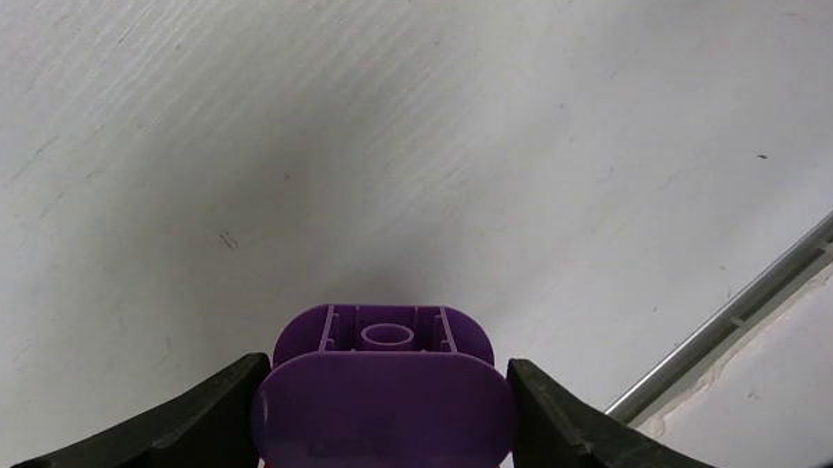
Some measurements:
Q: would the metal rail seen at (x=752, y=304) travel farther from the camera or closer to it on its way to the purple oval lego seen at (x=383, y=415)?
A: closer
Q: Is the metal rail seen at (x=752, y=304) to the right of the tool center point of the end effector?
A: yes
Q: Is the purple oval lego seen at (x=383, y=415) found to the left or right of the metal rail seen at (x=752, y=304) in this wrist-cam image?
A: left
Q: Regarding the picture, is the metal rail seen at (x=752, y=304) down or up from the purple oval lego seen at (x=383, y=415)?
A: up
